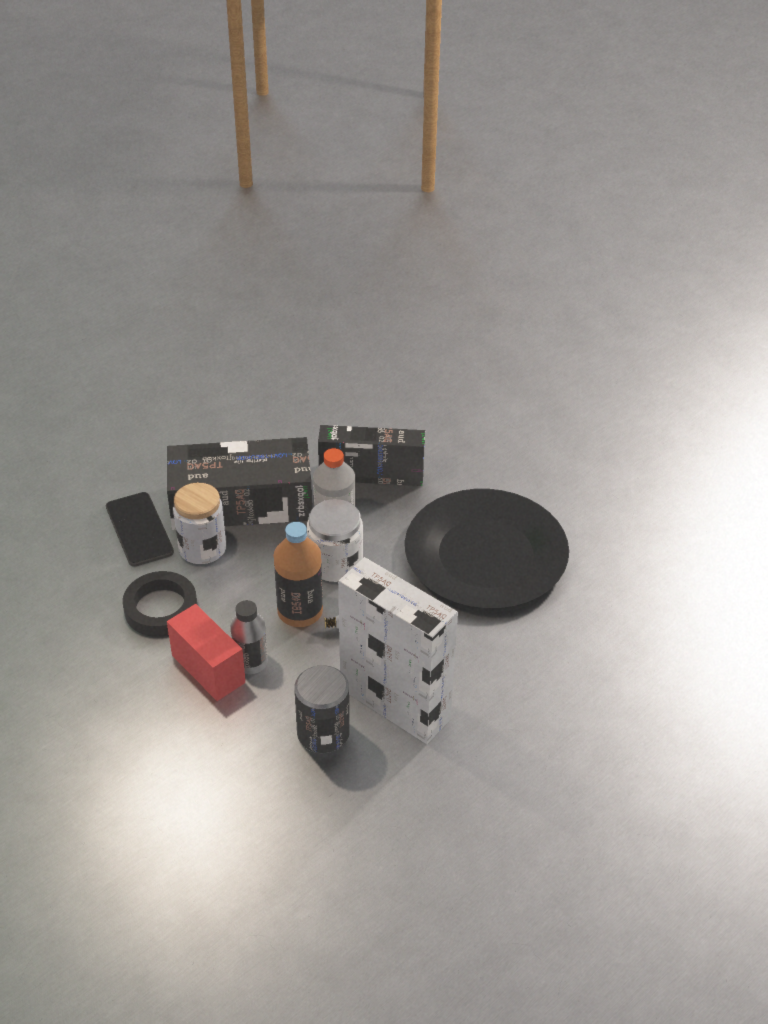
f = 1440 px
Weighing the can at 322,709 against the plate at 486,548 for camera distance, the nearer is the can.
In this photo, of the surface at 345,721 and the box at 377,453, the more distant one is the box at 377,453.
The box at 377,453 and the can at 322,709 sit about 0.5 metres from each other.
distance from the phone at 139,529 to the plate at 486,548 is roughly 0.6 metres
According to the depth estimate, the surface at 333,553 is 2.2 metres from the camera.
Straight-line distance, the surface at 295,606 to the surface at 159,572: 0.2 metres.
